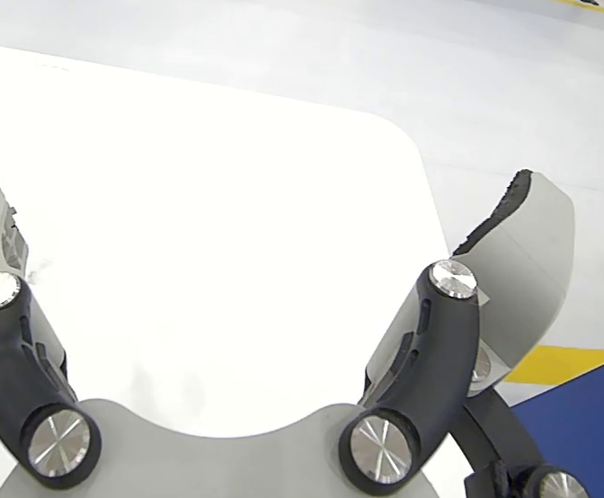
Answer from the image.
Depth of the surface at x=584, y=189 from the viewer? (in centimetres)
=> 172.5 centimetres.
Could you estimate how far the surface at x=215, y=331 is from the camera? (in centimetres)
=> 28.5 centimetres.
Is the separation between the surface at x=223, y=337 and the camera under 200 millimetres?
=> Nope.
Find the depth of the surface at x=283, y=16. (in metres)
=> 1.794 metres.
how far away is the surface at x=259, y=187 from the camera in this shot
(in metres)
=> 0.352 metres.
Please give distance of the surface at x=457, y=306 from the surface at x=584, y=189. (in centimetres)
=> 195.2 centimetres.
